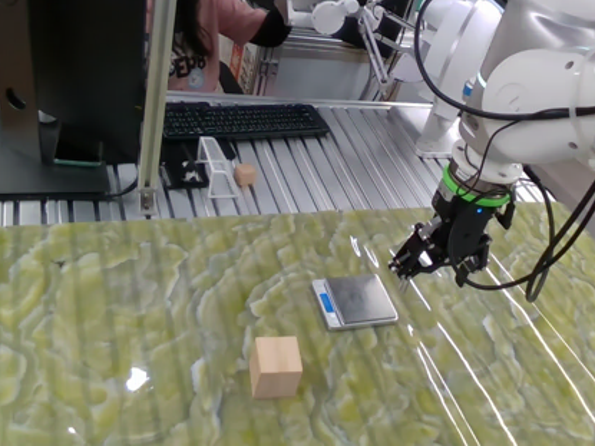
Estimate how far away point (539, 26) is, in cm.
64.1
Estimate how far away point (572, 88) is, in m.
0.510
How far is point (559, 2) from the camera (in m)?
0.630
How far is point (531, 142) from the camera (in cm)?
54.8
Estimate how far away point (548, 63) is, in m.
0.529
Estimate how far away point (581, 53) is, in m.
0.523
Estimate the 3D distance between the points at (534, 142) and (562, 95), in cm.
4.9
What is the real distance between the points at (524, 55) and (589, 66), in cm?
6.4
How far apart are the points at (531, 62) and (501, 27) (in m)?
0.169
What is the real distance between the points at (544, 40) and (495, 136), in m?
0.126
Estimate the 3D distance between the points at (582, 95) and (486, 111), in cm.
9.8
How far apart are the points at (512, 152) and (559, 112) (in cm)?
6.3
